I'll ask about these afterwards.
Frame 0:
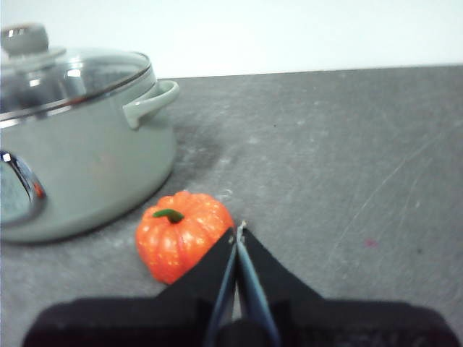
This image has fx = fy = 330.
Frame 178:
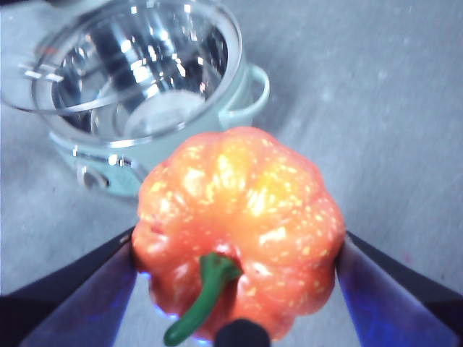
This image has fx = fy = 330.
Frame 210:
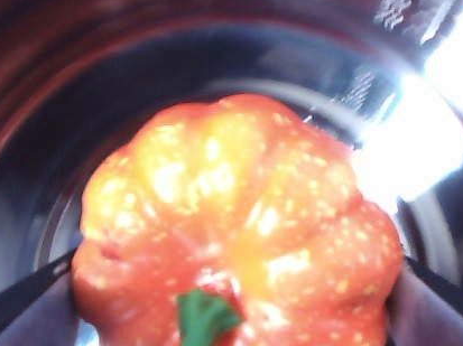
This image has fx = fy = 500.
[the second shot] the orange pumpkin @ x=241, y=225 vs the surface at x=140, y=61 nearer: The orange pumpkin @ x=241, y=225
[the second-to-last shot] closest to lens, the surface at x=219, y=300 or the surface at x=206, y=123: The surface at x=219, y=300
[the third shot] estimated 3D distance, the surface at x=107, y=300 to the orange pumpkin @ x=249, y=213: 4 centimeters
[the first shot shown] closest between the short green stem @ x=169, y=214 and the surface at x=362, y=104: The short green stem @ x=169, y=214
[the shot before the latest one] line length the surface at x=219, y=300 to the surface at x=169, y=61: 43 centimeters
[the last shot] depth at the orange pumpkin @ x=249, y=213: 11 centimeters
